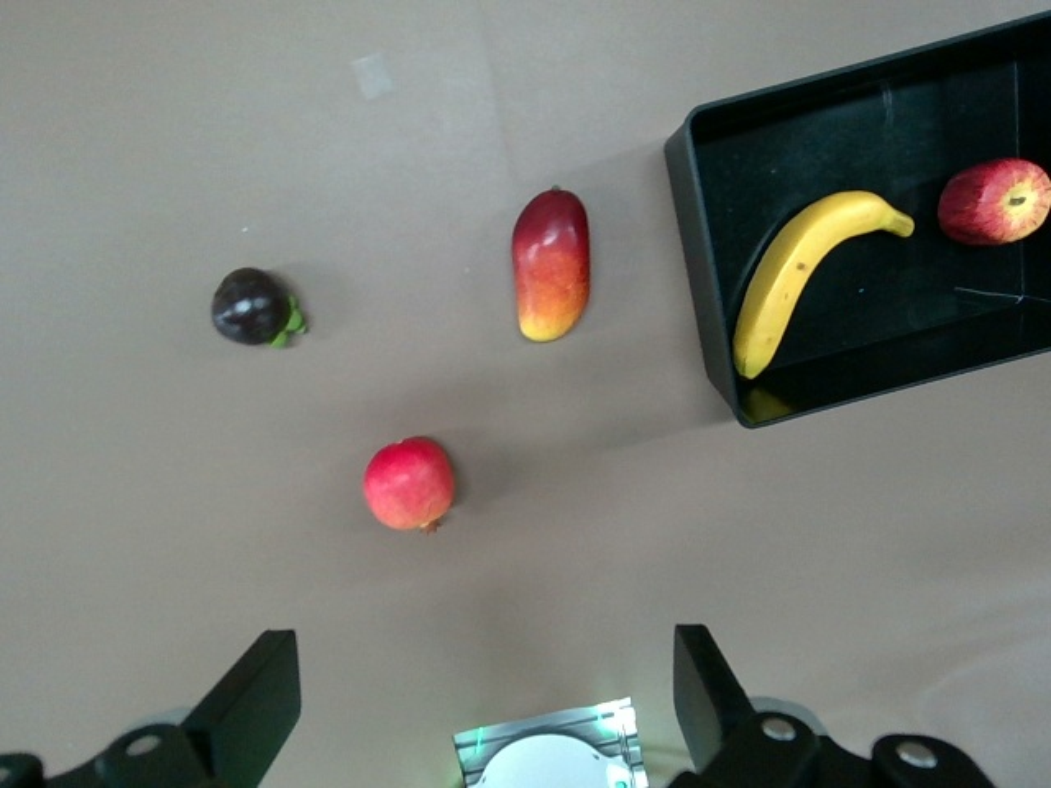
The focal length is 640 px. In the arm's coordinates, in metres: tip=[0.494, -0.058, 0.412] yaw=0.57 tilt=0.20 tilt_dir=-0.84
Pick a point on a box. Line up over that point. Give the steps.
Box: at (700, 263)
Going straight down, the gripper lands at: (502, 336)
Offset right in the image ≈ 0.156 m
Offset up in the image ≈ 0.066 m
Image right, in the arm's axes = (cos(yaw), sin(yaw)) = (cos(0.57), sin(0.57)) = (0.842, 0.540)
Image up, in the arm's axes = (-sin(yaw), cos(yaw)) = (-0.540, 0.842)
Move = offset right × image right + offset up × image up = 0.156 × (0.842, 0.540) + 0.066 × (-0.540, 0.842) = (0.096, 0.140) m
Target = tip + move = (0.494, -0.058) + (0.096, 0.140) = (0.590, 0.082) m
Length of the move = √(0.096² + 0.140²) = 0.170 m
Lined up before the move (within 0.02 m)? 0.170 ≥ 0.02, so no
